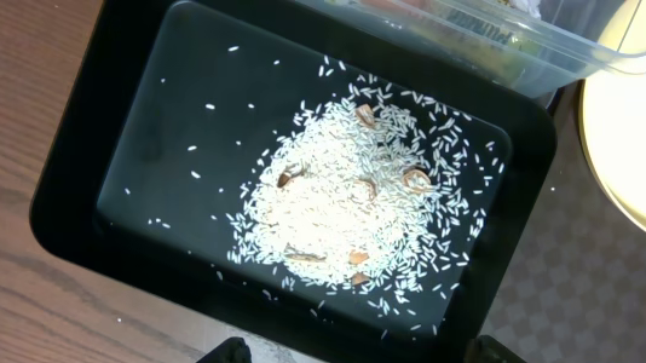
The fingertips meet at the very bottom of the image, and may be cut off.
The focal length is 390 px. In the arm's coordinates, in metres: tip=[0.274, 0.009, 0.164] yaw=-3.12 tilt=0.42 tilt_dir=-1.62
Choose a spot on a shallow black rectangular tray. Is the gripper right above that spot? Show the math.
Shallow black rectangular tray: at (85, 228)
Where the gripper would land: (346, 260)
Error right in the image ≈ -0.173 m
Error up in the image ≈ 0.020 m
Image right, in the arm's axes = (cos(yaw), sin(yaw)) = (cos(-3.12), sin(-3.12)) = (-1.000, -0.022)
Image up, in the arm's axes = (-sin(yaw), cos(yaw)) = (0.022, -1.000)
Move = error right × image right + error up × image up = -0.173 × (-1.000, -0.022) + 0.020 × (0.022, -1.000) = (0.173, -0.016) m
Target = tip + move = (0.274, 0.009) + (0.173, -0.016) = (0.447, -0.007) m
Length of the move = √(0.173² + (-0.016)²) = 0.174 m
Lined up (within 0.02 m)? 0.174 ≥ 0.02, so no
